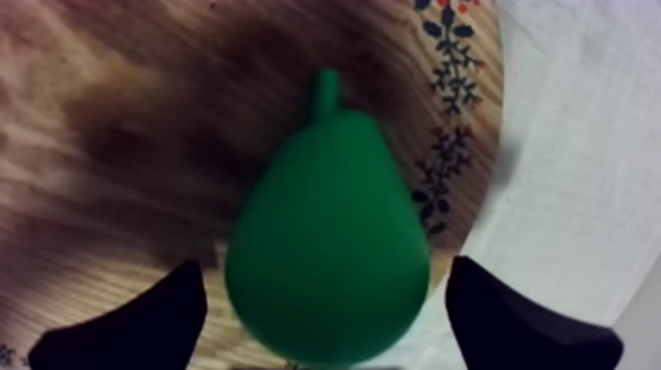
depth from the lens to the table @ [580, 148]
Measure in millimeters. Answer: I'd say 159 millimeters.
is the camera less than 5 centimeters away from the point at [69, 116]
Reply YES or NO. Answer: NO.
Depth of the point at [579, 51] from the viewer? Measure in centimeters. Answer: About 13.5 centimeters from the camera.
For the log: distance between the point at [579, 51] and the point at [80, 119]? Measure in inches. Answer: Looks like 7.8 inches.
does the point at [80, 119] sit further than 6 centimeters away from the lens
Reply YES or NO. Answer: YES.
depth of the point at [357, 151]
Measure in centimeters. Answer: Its depth is about 10.6 centimeters.
